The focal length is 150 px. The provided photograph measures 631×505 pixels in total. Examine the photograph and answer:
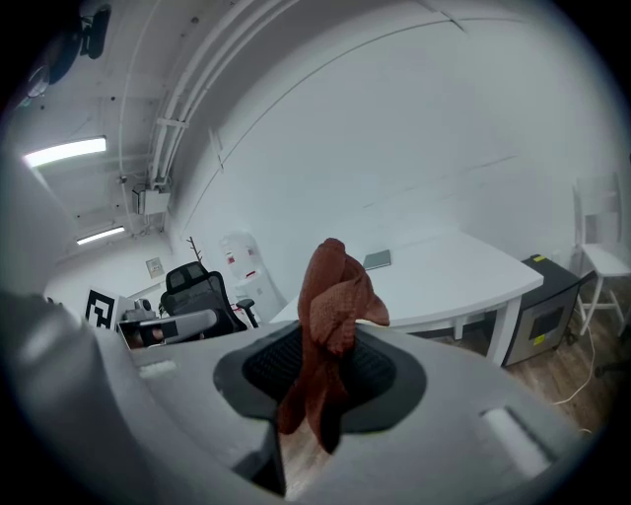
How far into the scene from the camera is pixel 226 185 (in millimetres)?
1502

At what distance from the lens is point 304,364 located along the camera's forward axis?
96mm

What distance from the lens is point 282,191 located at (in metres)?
1.167

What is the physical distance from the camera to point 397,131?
679 millimetres

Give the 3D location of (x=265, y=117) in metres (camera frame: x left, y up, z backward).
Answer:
(0.457, 1.184, -1.041)

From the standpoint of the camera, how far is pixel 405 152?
2.297 ft

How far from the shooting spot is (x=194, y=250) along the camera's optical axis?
2.001 meters

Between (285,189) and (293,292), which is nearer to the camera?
(285,189)

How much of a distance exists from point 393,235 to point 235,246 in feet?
4.551

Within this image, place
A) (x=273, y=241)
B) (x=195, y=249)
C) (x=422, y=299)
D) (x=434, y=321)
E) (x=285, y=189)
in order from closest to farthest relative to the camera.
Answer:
(x=434, y=321)
(x=422, y=299)
(x=285, y=189)
(x=273, y=241)
(x=195, y=249)

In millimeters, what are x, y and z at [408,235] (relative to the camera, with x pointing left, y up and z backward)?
(-563, 87, -823)

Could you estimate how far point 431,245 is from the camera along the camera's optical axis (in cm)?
70.0

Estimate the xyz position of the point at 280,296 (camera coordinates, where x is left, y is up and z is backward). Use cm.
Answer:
(38.6, -50.4, -152.9)

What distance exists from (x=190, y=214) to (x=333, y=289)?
316.6 centimetres

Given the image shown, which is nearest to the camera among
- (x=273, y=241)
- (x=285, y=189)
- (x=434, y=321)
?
(x=434, y=321)

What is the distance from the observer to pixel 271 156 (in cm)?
112.2

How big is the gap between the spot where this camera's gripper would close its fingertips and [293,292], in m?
1.378

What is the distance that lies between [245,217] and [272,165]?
0.619 m

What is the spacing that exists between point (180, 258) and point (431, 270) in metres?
4.979

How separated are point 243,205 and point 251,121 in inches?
33.73

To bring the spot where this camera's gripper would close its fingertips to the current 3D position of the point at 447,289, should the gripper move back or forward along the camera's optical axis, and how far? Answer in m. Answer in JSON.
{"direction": "forward", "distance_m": 0.274}

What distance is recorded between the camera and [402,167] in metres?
0.734

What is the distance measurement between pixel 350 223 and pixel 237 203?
1.249 metres

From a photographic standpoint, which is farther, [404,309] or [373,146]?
[373,146]

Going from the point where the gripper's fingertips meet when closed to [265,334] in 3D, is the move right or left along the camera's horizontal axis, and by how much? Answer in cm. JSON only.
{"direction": "left", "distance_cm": 2.3}

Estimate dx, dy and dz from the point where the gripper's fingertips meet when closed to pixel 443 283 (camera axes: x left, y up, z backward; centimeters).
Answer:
(-43.8, -6.3, -30.4)
